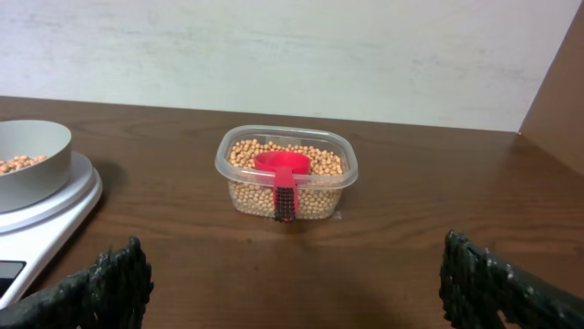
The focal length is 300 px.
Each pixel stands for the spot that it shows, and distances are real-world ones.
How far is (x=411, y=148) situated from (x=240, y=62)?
357mm

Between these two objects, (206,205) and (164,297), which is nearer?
(164,297)

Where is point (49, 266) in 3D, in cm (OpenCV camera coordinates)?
(-22.5, 9.7, 27.5)

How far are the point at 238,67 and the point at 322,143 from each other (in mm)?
269

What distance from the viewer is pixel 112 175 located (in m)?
0.405

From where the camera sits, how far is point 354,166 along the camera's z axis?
33.1cm

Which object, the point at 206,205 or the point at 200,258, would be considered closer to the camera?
the point at 200,258

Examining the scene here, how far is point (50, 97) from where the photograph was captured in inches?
22.64

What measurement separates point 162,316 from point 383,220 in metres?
0.260

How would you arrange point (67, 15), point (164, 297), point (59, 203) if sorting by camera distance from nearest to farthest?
point (164, 297) < point (59, 203) < point (67, 15)

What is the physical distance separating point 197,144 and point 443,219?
381 millimetres

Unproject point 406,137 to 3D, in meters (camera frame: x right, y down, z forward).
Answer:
(0.230, -0.050, 0.579)

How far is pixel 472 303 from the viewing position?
8.3 centimetres

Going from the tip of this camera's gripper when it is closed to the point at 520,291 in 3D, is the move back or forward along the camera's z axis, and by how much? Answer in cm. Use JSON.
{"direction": "back", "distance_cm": 3.0}

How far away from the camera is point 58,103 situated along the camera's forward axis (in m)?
0.593

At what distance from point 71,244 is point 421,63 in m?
0.622

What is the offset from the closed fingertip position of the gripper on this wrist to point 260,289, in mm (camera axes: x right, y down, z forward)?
(-26, 82, 178)

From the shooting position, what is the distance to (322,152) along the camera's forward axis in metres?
0.394

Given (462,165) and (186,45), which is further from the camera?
(186,45)

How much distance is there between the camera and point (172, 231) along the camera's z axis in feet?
1.064

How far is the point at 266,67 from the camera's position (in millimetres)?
567

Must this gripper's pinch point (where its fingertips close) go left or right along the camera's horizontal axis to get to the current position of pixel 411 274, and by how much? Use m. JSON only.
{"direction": "right", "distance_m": 0.124}

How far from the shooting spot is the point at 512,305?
0.223ft

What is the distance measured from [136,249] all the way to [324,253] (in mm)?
250

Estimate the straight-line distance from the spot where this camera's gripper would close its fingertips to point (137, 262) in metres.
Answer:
0.046

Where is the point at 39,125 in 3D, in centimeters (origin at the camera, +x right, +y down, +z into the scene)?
(-27.8, -4.1, 32.6)

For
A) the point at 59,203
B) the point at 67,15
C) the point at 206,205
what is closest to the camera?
the point at 59,203
